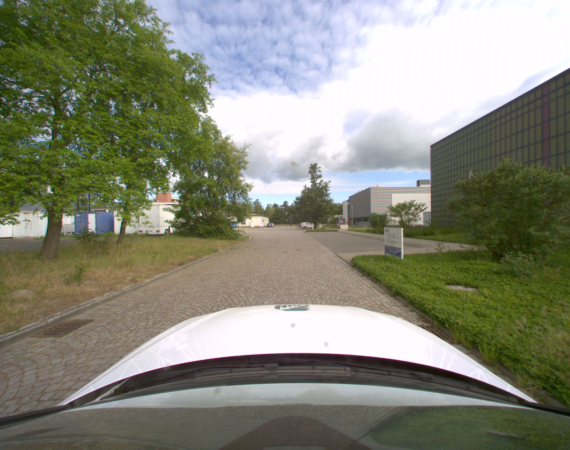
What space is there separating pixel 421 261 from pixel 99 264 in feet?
33.4

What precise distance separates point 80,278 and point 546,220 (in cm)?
1193

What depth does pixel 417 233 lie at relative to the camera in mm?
16814

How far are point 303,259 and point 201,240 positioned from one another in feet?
26.3

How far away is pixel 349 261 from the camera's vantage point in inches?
333

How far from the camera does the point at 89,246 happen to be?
8.91 m

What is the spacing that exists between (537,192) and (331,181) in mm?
39865

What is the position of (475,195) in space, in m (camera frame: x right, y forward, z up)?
(5.96, 6.80, 0.89)

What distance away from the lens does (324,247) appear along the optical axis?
44.6 ft

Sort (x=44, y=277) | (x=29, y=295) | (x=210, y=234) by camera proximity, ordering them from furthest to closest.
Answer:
1. (x=210, y=234)
2. (x=44, y=277)
3. (x=29, y=295)

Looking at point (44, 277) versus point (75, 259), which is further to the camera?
point (75, 259)

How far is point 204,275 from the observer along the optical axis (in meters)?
6.64

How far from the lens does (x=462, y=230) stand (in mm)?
8044

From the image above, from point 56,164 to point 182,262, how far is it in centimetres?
426

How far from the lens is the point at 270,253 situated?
11.1 m

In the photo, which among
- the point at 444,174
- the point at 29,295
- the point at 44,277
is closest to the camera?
the point at 29,295

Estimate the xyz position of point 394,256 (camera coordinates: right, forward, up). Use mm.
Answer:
(3631, 7329, -1116)

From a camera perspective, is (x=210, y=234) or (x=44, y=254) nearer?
(x=44, y=254)

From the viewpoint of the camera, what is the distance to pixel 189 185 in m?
13.9

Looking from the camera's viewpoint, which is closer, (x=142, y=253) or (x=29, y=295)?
(x=29, y=295)

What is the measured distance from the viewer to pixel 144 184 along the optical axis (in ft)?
23.1

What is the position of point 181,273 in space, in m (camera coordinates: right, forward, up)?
(-3.52, 6.99, -1.62)

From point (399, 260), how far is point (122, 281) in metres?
7.90
